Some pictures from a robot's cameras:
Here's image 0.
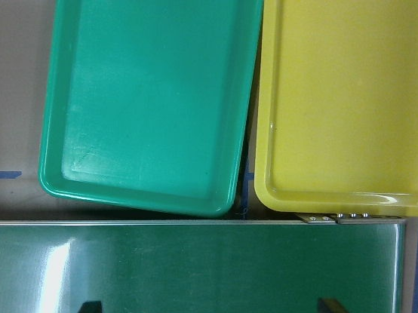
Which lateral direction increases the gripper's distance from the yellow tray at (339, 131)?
Left.
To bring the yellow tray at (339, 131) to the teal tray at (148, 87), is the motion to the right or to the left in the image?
Left.
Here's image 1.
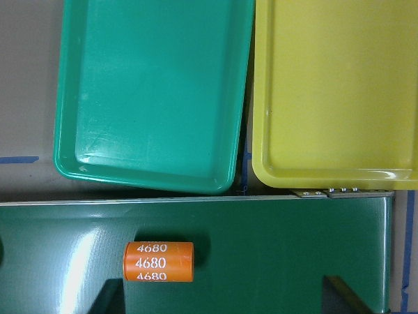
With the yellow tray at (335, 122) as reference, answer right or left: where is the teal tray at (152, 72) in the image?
Left.
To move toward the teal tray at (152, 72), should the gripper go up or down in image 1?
Up.
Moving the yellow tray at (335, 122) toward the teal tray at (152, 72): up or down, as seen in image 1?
Up.
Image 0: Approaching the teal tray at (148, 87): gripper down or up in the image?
Up.
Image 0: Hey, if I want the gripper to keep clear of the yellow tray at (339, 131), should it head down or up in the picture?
Down.
